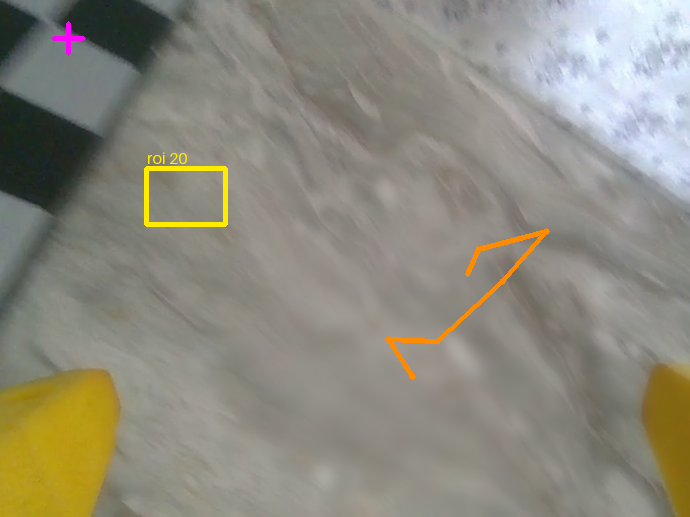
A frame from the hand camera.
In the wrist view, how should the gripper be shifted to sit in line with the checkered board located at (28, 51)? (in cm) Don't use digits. Fourteen centimetres left, then three centimetres up
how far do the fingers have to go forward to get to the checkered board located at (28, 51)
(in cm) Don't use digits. Fifteen centimetres
